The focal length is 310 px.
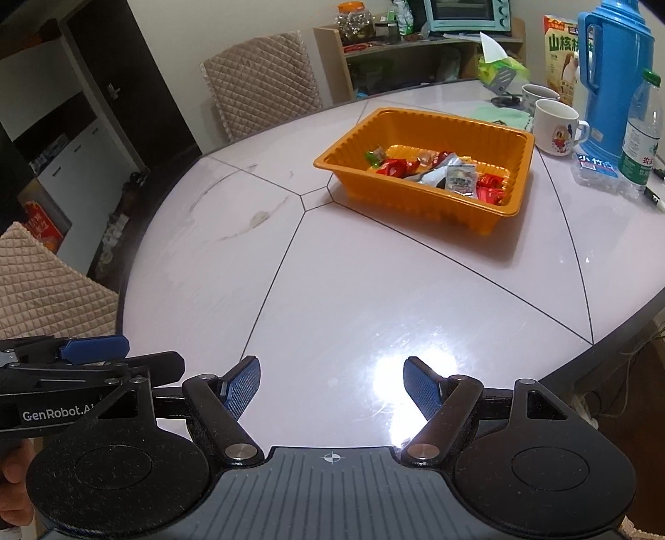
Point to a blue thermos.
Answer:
(615,71)

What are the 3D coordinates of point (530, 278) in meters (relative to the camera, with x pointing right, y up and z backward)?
(0.224, 0.010, -0.299)

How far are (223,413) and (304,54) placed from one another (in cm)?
133.1

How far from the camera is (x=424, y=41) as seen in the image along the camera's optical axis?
2.914 feet

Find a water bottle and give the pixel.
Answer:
(642, 129)

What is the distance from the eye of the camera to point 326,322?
0.332 m

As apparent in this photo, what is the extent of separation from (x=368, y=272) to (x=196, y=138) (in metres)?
1.460

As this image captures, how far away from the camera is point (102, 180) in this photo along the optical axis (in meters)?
2.051

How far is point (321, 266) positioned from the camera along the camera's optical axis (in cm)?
38.0

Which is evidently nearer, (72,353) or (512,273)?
(72,353)

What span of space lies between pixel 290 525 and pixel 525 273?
1.160 feet

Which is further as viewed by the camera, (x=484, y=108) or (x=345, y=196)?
(x=484, y=108)

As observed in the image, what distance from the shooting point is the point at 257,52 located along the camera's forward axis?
953 mm

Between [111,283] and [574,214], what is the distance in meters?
2.297

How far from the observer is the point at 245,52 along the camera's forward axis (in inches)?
37.15

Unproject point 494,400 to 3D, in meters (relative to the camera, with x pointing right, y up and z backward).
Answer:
(0.048, -0.034, -0.079)

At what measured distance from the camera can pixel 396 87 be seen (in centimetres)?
124.5

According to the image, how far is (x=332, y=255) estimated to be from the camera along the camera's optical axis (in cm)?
38.7

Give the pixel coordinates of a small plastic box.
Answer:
(597,168)
